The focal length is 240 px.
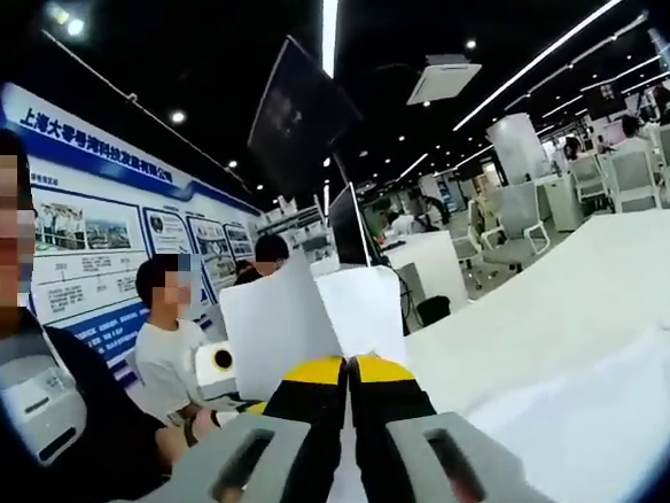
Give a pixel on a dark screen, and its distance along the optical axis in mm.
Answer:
[302,113], 636 mm

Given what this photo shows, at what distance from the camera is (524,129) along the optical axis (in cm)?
419.7

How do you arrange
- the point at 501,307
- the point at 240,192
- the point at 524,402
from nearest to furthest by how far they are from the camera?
the point at 524,402
the point at 501,307
the point at 240,192

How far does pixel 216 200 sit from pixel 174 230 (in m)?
1.490

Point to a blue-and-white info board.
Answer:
(85, 233)

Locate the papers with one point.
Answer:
(313, 324)

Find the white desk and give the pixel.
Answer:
(554,302)

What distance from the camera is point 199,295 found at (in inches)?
81.39

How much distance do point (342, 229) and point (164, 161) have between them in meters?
2.592

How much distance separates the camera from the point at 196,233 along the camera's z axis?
252.8cm

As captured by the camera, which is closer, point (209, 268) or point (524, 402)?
point (524, 402)

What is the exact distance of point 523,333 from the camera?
11.84 inches

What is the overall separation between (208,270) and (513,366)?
112.44 inches

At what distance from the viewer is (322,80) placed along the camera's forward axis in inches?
20.20

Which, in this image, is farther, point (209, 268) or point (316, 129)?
point (209, 268)

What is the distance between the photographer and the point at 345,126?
1.858 feet

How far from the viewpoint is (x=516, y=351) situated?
27.3 centimetres

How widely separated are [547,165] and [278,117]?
6.747 metres

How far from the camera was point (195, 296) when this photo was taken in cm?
198.1

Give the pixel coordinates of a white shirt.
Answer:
[164, 360]

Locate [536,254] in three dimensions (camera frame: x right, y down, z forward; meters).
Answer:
(1.539, 0.029, 1.382)

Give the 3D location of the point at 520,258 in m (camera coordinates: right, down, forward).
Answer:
(1.420, 0.063, 1.463)
